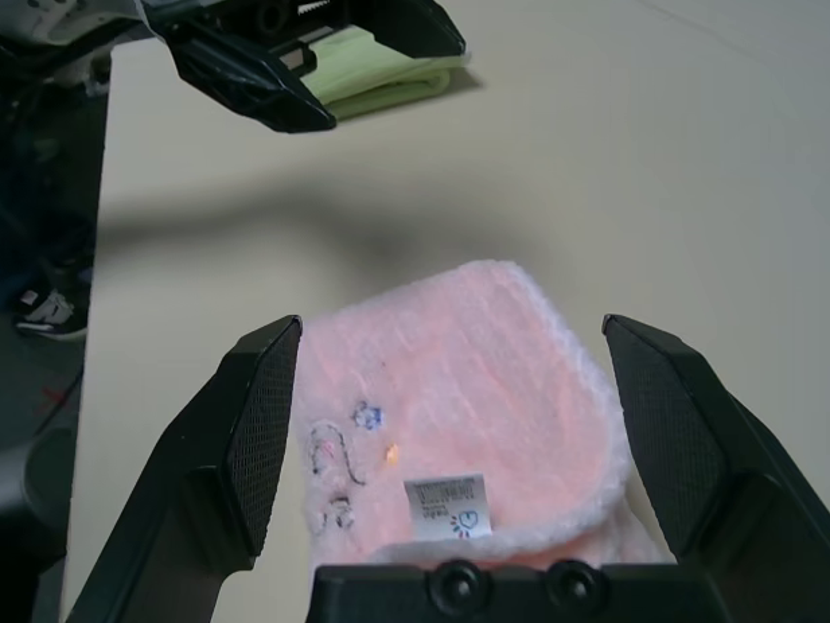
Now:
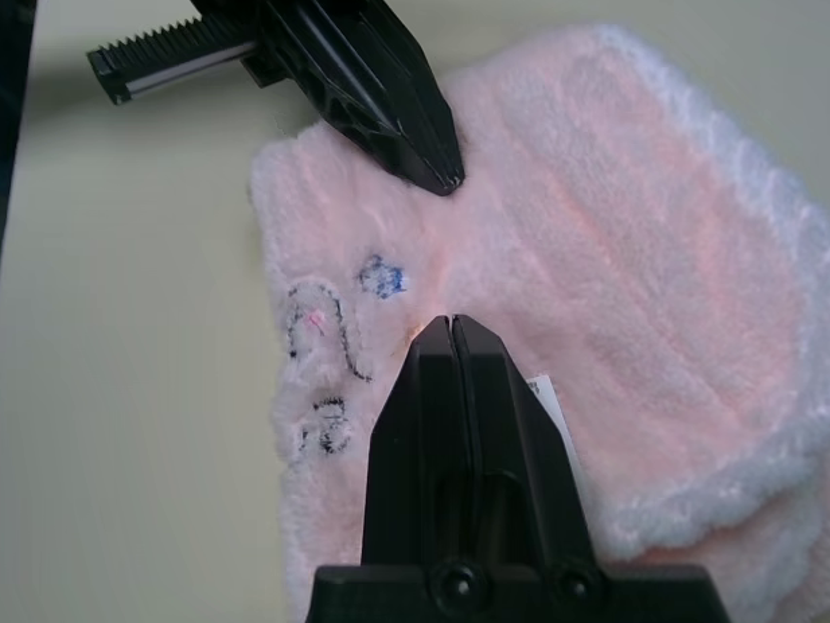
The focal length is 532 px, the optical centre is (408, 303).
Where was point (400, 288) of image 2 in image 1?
[380, 422]
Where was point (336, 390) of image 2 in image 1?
[344, 492]
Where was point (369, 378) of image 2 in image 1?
[363, 483]
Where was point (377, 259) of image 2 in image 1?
[363, 404]
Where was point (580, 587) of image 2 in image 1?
on the gripper
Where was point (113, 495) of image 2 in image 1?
hidden
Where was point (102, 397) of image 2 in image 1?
hidden
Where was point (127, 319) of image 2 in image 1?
hidden
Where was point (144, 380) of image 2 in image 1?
hidden
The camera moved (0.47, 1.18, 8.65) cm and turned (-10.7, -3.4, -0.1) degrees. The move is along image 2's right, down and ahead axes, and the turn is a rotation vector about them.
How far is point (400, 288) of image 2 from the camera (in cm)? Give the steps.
Match in image 1: (380, 422)
Lens distortion: small
With the camera's turn undone = (380, 422) rotated by (10.7, 3.4, 0.1) degrees = (412, 321)
Shift in y = 321 - 288 = 33 px
Pixels from centre = 321 - 303 = 18 px
Depth = (focal length * move down - pixels from centre * move ahead) / shift = (532 * 1.18 - 18 * 8.65) / 33 = (627.76 - 155.7) / 33 = 472.06 / 33 = 14.3 cm
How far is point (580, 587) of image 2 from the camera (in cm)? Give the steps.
Match in image 1: it moves with the camera, so can't triangulate
Estimated depth: about 6.0 cm
